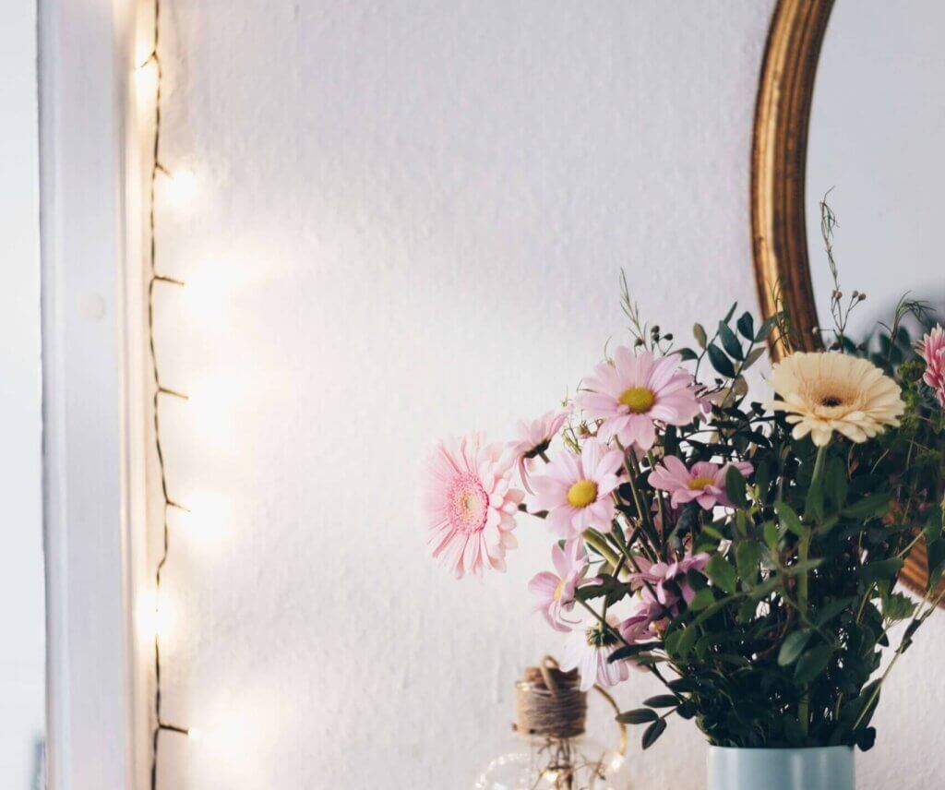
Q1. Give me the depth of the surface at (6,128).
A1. ~1.48 m

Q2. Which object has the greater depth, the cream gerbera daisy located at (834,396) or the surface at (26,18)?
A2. the surface at (26,18)

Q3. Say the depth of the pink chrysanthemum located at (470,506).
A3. ~1.08 m

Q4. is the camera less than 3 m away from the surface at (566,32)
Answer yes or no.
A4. yes

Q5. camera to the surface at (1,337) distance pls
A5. ~1.47 m

